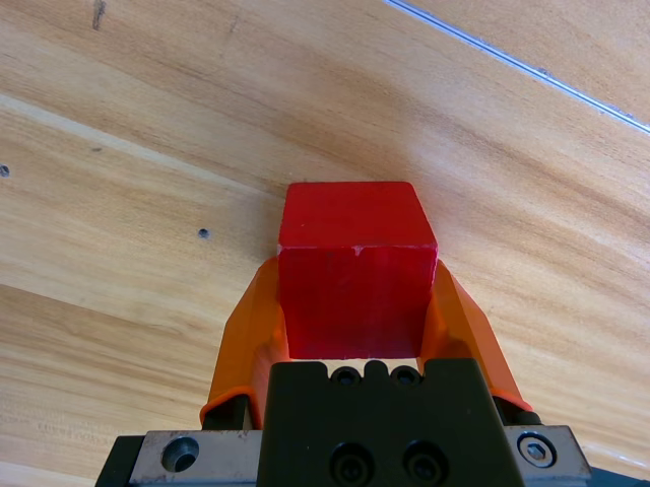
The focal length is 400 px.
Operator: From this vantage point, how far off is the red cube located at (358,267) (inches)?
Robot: ~4.1 inches
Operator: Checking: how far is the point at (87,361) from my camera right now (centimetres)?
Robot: ~18.0 centimetres
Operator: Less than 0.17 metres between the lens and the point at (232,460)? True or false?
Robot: true
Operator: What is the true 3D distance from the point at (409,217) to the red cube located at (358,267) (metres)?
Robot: ~0.021 metres
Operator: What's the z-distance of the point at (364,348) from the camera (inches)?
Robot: ~4.7 inches
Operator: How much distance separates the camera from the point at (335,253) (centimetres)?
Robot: ~10.1 centimetres
